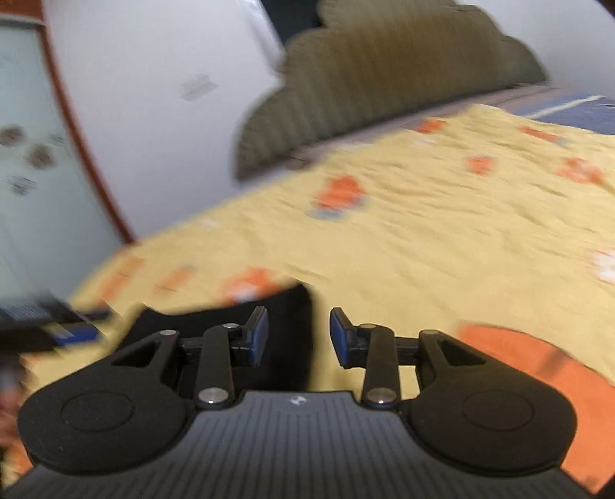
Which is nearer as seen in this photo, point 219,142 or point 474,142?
point 474,142

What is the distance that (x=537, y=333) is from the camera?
157 millimetres

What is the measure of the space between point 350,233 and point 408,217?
0.09m

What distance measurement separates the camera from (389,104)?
4.248 feet

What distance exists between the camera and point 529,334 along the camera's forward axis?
161 millimetres

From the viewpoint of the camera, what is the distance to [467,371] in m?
0.06

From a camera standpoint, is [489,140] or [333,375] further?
[489,140]

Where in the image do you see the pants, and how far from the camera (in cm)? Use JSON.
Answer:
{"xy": [285, 319], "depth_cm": 28.9}

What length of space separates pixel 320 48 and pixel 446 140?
0.92m

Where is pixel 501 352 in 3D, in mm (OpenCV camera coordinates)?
(146, 76, 163)

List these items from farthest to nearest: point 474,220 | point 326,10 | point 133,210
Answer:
point 133,210 → point 326,10 → point 474,220

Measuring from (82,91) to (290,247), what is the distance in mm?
1664

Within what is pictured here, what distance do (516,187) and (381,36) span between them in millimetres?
1289

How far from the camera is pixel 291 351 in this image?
0.793ft

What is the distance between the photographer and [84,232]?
1122 mm

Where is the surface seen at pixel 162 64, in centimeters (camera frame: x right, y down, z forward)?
(-71.3, -93.8, 110.2)

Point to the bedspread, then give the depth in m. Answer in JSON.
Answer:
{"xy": [442, 238], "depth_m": 0.307}

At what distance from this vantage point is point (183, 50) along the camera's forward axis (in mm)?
1091

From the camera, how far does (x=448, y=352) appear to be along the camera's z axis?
0.259 feet
